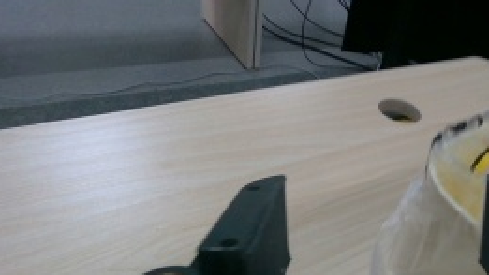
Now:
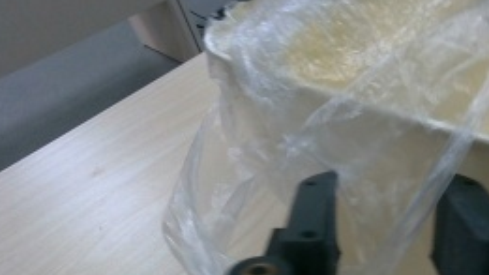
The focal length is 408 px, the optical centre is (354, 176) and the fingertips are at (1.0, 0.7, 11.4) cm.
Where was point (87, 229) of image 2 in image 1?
[141, 224]
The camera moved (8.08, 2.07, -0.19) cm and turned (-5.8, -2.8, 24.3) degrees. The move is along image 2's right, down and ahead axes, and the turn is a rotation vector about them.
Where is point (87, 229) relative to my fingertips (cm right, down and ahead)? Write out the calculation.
Match in image 1: (141, 224)
Lens distortion: small
Corrected for the turn = (141, 224) rotated by (5.8, 2.8, -24.3) degrees = (197, 259)
Disparity in x = 197 − 87 = 110 px
Pixels from centre = 197 − 354 = -157 px
Depth = (focal length × move right − pixels from centre × move ahead) / disparity = (408 × 8.08 − (-157) × (-0.19)) / 110 = (3296.64 − 29.83) / 110 = 3266.81 / 110 = 29.7 cm
Right of the camera ≈ -19.6 cm
Down from the camera ≈ 3.9 cm
From the fingertips = (right, down, depth) − fingertips = (-19.6, 3.9, 29.7) − (1.0, 0.7, 11.4) = (-20.6, 3.2, 18.3) cm
Between the fingers? no
